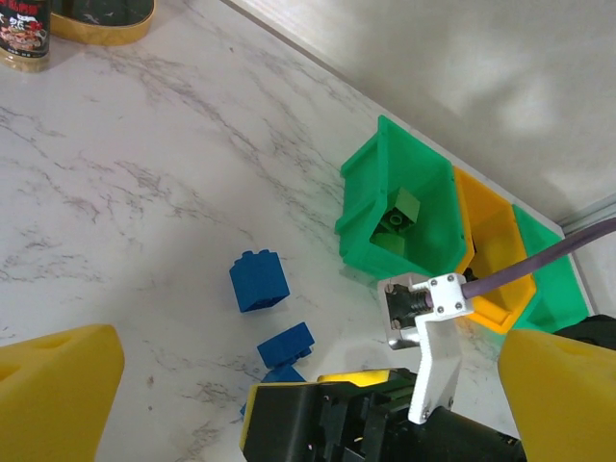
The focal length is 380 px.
The gripper's remaining advance to be level with the green container at (395, 163) is 38.4 centimetres.
Measured from the camera, the tiny bottle is 27.2 centimetres away.
For a straight-on approach to the tiny bottle, shift the end effector 21.1 centimetres to the left and 7.2 centimetres up.
